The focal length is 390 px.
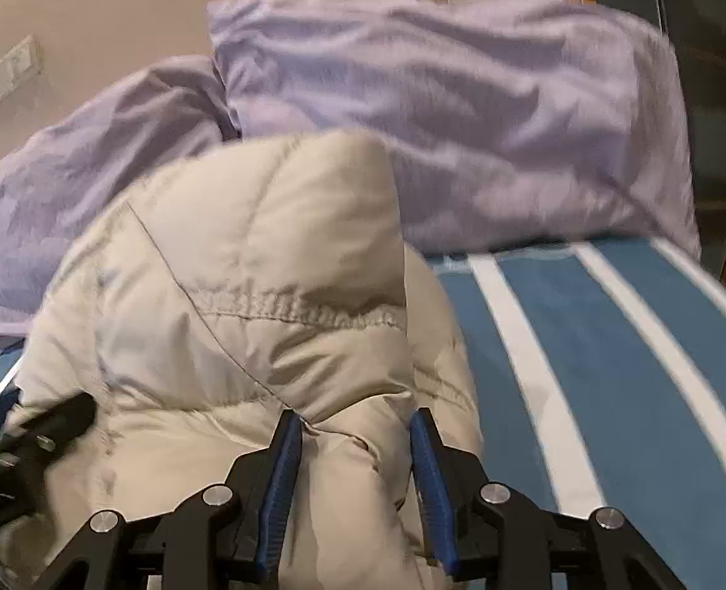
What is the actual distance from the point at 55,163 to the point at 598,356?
26.60 inches

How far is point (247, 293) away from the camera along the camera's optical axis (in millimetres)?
128

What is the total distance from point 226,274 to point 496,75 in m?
0.386

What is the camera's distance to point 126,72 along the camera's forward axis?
0.450 m

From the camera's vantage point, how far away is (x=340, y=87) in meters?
0.380

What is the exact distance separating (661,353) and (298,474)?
29.8 centimetres

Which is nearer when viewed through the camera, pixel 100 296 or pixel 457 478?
pixel 457 478

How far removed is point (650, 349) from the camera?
25.1 centimetres

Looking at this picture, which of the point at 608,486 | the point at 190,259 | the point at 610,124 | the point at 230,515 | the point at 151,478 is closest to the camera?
the point at 230,515

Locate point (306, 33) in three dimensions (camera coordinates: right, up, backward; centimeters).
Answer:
(-6.2, 30.1, -37.1)

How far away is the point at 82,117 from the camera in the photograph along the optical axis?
397 mm

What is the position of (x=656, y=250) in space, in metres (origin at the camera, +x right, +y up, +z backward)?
(0.359, 0.062, -0.375)

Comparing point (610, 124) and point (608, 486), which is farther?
point (610, 124)

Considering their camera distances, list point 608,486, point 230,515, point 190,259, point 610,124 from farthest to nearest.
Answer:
1. point 610,124
2. point 608,486
3. point 190,259
4. point 230,515

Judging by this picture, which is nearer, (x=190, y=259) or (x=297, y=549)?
(x=297, y=549)

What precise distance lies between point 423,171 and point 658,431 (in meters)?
0.319

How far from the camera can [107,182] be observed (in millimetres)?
413

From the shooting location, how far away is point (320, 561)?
7.8cm

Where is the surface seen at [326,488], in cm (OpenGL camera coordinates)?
(-1.0, -5.3, -9.7)

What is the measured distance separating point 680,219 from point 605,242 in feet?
0.481

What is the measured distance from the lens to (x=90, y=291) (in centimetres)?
16.1

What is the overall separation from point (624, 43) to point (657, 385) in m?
0.421

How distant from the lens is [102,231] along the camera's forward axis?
0.180m
